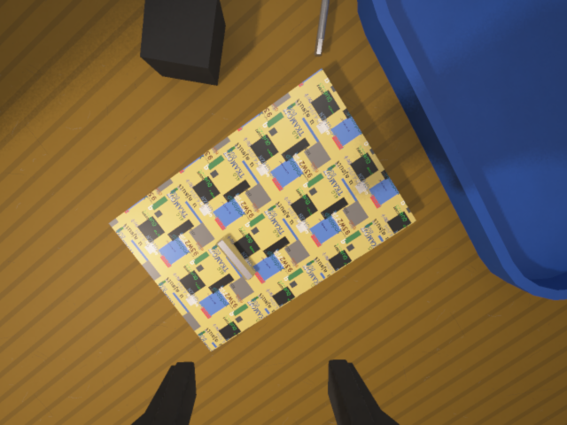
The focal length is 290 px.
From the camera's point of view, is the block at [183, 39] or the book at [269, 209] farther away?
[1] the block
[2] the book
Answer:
[2] the book
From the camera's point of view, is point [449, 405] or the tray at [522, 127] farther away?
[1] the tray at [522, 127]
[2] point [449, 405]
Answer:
[2] point [449, 405]
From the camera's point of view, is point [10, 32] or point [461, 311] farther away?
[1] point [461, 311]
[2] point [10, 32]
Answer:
[1] point [461, 311]
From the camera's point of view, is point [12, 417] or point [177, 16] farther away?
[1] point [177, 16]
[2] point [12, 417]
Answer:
[2] point [12, 417]
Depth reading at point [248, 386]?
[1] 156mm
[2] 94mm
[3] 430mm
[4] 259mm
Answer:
[4] 259mm
